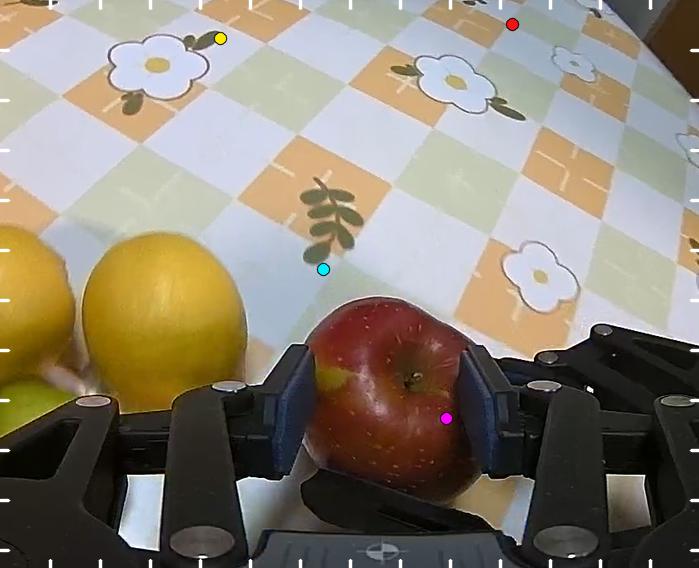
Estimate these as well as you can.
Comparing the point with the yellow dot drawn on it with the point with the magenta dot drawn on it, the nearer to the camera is the point with the magenta dot drawn on it.
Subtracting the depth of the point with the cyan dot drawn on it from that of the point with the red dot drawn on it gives sixteen centimetres.
